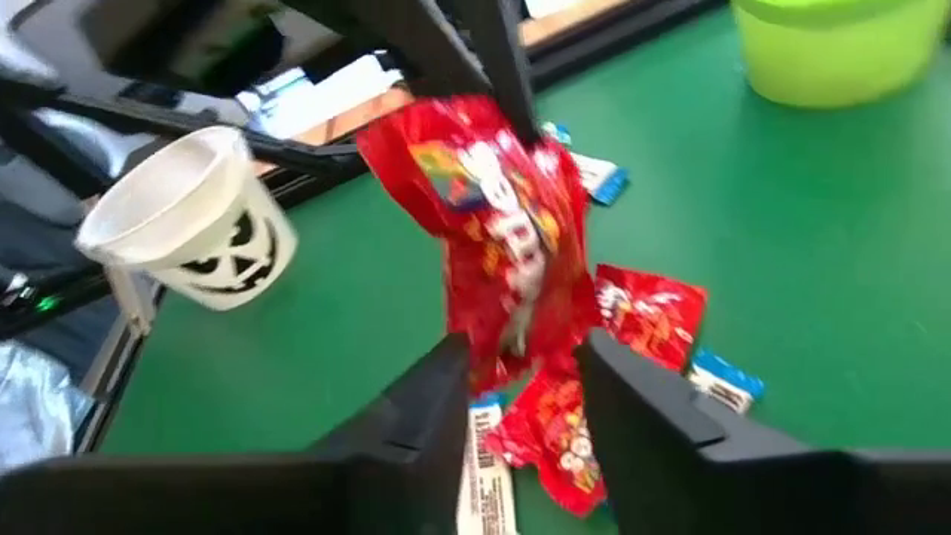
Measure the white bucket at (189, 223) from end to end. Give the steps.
Real size ≈ 16.0 cm
Endpoints: (143, 162), (224, 309)
Apparent size = √((224 - 143)² + (309 - 162)²) = 168 px
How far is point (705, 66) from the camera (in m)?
0.415
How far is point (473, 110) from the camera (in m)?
0.118
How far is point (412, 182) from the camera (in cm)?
10.3
